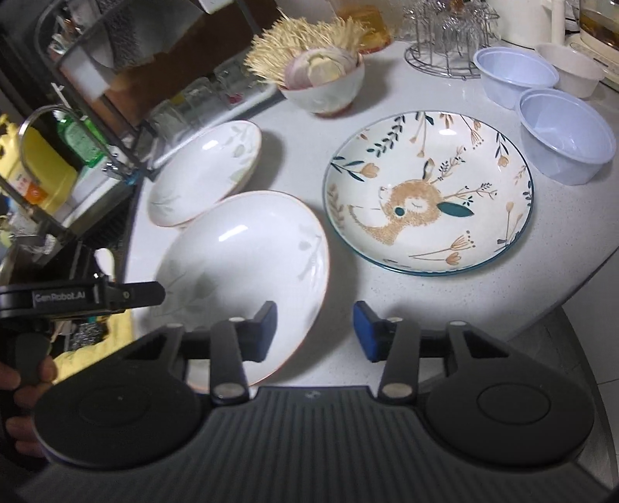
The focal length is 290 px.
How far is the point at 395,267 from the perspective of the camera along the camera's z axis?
0.616 feet

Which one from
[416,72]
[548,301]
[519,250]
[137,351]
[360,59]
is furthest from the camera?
[416,72]

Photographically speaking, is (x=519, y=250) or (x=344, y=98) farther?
(x=344, y=98)

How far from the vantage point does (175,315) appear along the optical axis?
247 millimetres

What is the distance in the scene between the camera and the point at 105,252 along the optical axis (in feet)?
1.54

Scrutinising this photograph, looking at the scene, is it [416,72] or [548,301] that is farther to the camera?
[416,72]

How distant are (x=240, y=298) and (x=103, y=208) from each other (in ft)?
1.61

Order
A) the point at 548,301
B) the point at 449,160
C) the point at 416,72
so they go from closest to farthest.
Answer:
the point at 548,301 < the point at 449,160 < the point at 416,72

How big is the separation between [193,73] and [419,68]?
1.235 feet

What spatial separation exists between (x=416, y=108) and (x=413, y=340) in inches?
12.48

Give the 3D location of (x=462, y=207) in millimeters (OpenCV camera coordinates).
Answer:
(123, -27, 214)

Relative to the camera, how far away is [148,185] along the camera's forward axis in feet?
1.48

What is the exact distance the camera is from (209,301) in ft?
0.84

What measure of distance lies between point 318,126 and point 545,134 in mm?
284

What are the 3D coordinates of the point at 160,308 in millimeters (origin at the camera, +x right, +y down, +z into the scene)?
(-149, 67, 243)

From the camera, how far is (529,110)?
0.706 feet

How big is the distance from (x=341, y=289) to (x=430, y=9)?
0.39 m

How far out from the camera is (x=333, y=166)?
10.15 inches

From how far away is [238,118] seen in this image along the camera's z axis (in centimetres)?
43.0

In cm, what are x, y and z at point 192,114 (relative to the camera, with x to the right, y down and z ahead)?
(-22.3, -23.1, 45.9)

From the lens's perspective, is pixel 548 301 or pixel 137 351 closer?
pixel 137 351

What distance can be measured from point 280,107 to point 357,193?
24.9 centimetres

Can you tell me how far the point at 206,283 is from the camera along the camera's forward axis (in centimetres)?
26.7
